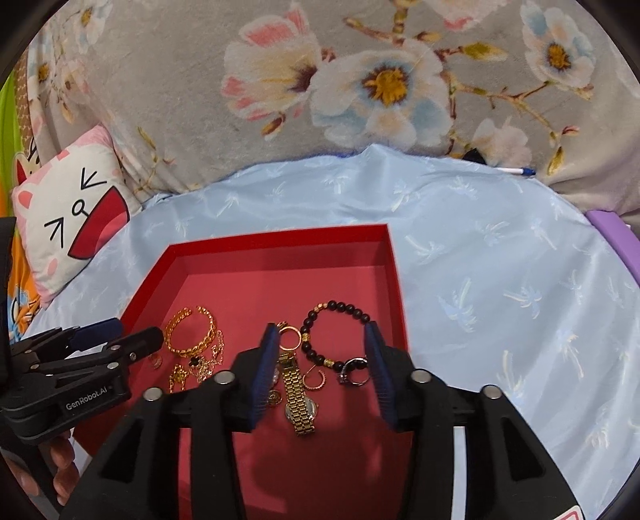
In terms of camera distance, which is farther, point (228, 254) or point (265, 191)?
point (265, 191)

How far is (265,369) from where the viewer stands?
0.293 feet

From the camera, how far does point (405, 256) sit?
0.793ft

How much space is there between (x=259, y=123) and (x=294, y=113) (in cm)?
6.5

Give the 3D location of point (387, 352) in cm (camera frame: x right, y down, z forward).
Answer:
(2.6, 3.3, 9.1)

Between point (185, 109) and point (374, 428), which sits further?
point (185, 109)

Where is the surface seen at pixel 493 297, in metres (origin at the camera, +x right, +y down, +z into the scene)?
(0.160, 0.026, 0.189)

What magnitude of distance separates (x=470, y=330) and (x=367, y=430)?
0.115 metres

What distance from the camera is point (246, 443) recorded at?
0.444 ft

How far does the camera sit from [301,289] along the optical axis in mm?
233

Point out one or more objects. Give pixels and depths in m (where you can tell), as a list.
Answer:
- ring (290, 338)
- pen (516, 171): 0.313 m
- gold watch (298, 394): 0.154 m
- bead bracelet (336, 332)
- small hoop earring (315, 379)
- red tray (280, 240): 0.232 m

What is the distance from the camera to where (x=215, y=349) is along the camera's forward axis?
0.640ft

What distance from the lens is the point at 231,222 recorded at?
0.339 m

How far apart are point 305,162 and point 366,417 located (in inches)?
15.34

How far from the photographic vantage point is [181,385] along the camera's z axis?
171 mm

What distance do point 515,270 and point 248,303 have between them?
0.905 ft

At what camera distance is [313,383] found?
0.165 m

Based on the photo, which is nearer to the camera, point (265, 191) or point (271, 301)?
point (271, 301)
